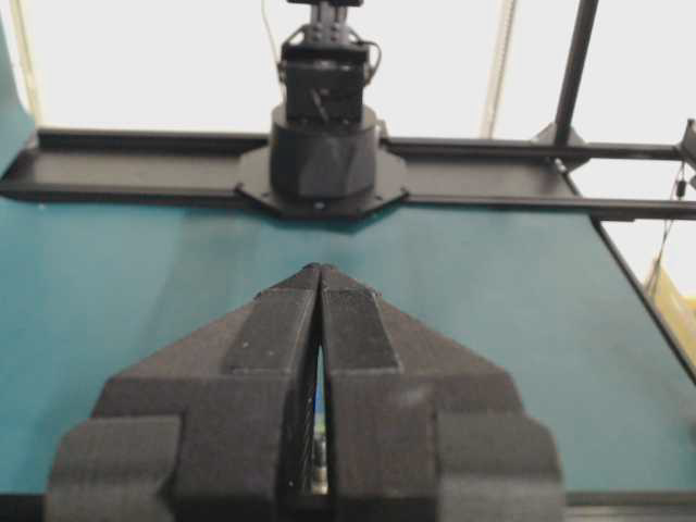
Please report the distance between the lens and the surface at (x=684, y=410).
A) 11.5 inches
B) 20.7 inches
B)

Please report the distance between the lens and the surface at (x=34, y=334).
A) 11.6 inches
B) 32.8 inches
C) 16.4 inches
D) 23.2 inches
D)

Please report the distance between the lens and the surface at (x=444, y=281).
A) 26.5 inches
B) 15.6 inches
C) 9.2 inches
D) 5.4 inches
A)

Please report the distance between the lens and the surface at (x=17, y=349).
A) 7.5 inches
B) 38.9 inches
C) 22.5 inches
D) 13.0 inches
C)

